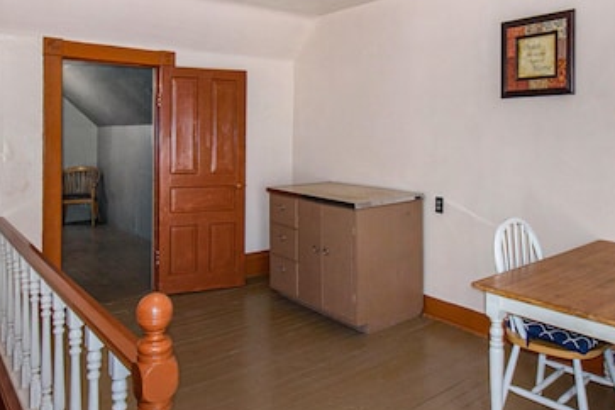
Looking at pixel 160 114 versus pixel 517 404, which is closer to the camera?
pixel 517 404

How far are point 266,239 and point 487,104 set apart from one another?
2.75m

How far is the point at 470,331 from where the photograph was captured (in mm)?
3680

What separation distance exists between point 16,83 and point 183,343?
2.31 m

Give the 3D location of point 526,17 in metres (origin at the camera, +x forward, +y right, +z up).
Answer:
(3.10, 1.42, 1.21)

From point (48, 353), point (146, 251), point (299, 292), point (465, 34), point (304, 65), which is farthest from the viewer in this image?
point (146, 251)

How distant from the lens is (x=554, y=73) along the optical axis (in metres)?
2.98

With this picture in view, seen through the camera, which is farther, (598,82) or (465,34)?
(465,34)

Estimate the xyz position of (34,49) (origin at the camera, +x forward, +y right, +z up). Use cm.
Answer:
(397, -209, 121)

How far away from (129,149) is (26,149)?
3.52 m

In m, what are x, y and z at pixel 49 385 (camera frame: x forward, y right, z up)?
(2.31, -1.06, -0.73)

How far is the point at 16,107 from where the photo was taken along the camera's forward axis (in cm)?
396

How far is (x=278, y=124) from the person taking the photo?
528 centimetres

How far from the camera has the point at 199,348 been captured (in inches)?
142

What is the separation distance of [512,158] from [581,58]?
2.49 feet

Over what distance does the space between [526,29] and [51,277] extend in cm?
297

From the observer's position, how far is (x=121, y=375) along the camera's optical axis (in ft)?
5.26

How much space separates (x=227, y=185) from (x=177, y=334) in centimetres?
157

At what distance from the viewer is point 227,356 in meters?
3.47

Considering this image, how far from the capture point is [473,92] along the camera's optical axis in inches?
137

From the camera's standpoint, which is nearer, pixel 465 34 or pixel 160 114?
pixel 465 34

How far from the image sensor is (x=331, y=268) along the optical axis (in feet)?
12.7

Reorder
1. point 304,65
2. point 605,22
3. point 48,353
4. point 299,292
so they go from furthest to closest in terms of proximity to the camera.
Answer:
point 304,65, point 299,292, point 605,22, point 48,353
